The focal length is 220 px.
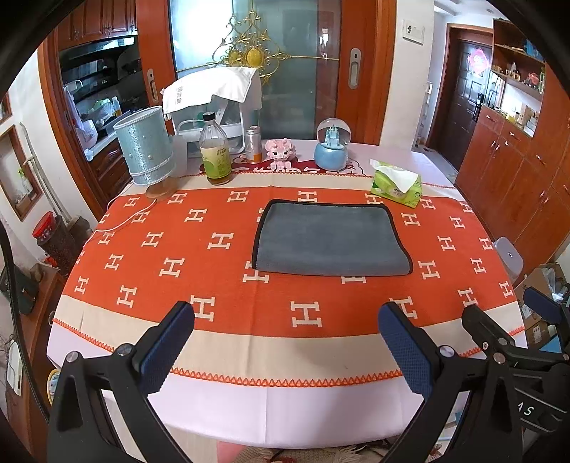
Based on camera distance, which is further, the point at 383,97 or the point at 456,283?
the point at 383,97

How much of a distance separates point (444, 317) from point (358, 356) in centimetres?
19.3

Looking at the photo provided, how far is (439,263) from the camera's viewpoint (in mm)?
395

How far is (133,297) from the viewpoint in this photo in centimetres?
35.1

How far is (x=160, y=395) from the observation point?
0.24 meters

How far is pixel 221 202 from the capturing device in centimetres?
52.9

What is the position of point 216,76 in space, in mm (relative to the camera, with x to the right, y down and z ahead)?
(-202, -496, 496)

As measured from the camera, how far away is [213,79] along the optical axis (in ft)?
1.62

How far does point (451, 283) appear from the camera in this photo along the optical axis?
359mm

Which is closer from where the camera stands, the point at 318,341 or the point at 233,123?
the point at 318,341

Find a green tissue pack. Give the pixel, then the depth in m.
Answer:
(396, 183), 0.467 m

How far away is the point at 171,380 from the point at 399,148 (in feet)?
3.45

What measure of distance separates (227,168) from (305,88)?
1.539 feet

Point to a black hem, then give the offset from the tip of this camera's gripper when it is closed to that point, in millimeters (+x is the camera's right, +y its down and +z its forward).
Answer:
[332, 203], offset (121, -129, 392)

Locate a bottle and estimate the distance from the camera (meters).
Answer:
[215, 155], 0.506 meters

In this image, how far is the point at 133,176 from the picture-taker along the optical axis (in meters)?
0.46

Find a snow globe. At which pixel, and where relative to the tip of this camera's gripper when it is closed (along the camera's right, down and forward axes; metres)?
(332,148), offset (0.139, -0.301, 0.445)

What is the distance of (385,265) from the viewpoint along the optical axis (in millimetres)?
376

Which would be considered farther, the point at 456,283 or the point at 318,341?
the point at 456,283

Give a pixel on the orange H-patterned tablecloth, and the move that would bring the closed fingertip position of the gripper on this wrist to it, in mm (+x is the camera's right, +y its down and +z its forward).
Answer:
(199,270), offset (-160, 21, 265)

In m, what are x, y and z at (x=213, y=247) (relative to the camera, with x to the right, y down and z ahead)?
(-0.144, 0.012, 0.434)

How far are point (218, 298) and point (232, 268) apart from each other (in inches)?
2.57

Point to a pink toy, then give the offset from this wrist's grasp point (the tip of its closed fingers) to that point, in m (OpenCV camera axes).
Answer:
(280, 153), offset (-0.008, -0.289, 0.468)
